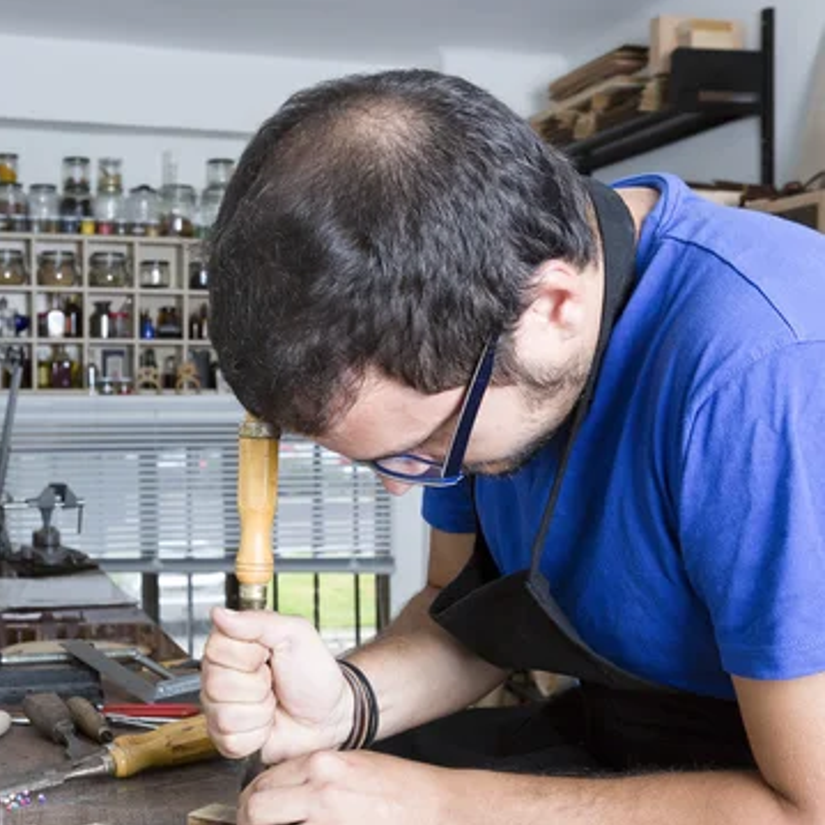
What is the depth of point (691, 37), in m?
5.15
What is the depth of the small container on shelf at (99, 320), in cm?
692.6
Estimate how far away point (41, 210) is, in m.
6.82
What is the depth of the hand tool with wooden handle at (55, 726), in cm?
164.2
